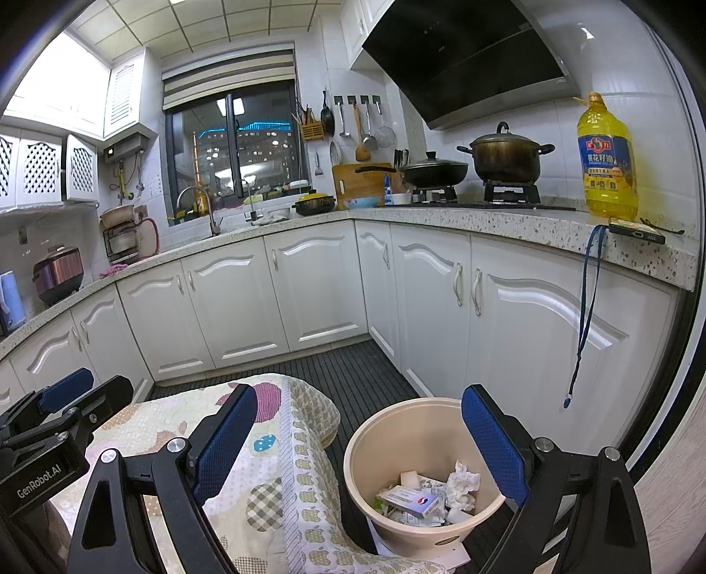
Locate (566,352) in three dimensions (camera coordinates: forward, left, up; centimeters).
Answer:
(34.4, -34.6, -6.4)

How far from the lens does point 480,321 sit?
0.577m

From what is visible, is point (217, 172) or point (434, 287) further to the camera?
point (217, 172)

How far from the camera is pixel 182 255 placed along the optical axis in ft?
3.817

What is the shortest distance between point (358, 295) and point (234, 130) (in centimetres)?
157.7

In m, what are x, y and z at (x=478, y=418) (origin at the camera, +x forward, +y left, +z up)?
(0.094, -0.048, -0.041)

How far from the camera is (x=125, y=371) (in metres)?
1.035

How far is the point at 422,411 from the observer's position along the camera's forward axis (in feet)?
1.564

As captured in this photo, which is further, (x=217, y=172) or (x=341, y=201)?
(x=217, y=172)

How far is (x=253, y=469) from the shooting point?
0.970 feet

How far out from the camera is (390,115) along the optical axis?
4.706ft

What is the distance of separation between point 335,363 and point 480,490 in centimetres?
109.4

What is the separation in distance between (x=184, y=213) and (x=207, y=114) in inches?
33.21

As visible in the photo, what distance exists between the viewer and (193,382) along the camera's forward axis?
4.551 ft

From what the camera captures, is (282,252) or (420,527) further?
(282,252)

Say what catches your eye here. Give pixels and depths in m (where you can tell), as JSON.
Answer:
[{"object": "yellow oil bottle", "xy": [609, 163]}, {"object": "speckled counter", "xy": [508, 220], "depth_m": 0.390}, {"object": "stove", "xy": [508, 194], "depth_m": 0.691}, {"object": "blue lanyard", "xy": [583, 330], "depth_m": 0.284}, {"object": "beige waste bin", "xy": [397, 428], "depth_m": 0.479}, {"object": "apple-pattern cloth", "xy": [247, 477], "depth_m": 0.283}]

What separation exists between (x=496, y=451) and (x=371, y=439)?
1.338 ft

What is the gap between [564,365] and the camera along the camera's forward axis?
1.150 feet
